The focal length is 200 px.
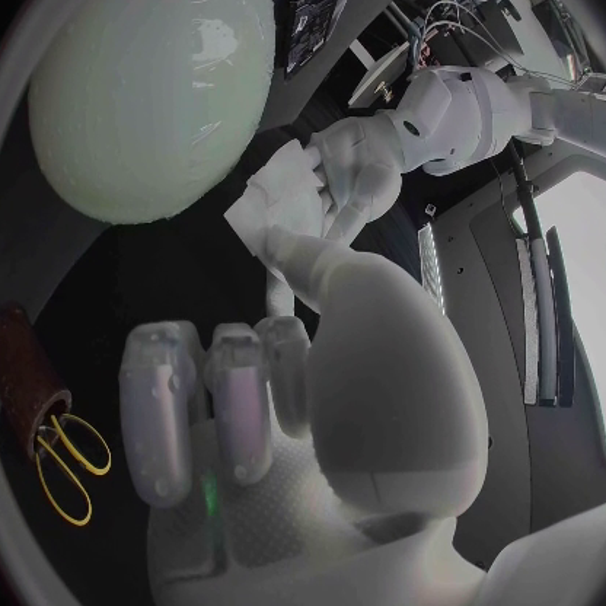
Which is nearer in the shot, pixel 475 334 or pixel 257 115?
pixel 257 115

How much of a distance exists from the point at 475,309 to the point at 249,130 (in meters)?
2.063

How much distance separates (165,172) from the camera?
7.1 centimetres

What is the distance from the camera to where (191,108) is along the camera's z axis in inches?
2.26

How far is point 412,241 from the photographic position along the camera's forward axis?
225.0cm

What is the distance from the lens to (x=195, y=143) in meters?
0.071

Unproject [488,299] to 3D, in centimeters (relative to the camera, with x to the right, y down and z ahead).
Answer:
(170.0, -3.3, 129.6)

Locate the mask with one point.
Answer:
(276, 209)

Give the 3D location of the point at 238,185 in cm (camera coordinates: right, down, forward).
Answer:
(-25.9, -36.9, 70.1)

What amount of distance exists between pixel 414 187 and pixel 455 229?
77.0 cm

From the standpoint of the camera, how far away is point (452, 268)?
6.023ft

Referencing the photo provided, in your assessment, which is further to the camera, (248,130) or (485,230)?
(485,230)

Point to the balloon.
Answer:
(147, 79)

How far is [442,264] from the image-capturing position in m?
1.997

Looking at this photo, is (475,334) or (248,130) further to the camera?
(475,334)

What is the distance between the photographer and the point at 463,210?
212.1cm

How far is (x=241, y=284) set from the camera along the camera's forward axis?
626 millimetres

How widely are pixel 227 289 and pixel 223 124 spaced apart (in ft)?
1.823

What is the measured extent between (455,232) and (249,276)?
8.913ft
